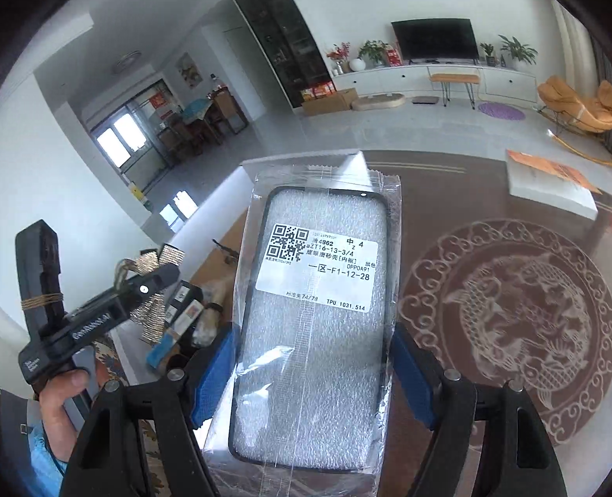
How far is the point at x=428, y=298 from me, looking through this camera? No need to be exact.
264 mm
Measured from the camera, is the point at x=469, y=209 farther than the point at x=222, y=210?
No
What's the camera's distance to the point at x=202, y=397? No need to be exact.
66 mm
